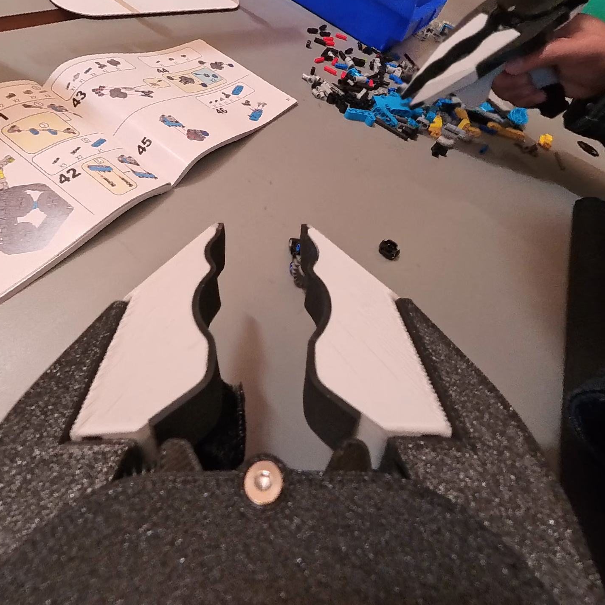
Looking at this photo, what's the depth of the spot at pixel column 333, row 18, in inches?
~17.6 inches
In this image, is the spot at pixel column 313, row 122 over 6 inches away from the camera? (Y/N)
Y
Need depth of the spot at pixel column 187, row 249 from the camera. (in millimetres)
~110 millimetres
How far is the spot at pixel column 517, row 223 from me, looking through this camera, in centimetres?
~35.3 centimetres
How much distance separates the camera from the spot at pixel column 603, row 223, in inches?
~14.8 inches
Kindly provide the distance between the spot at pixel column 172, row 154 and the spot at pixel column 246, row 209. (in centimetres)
~6.4 centimetres
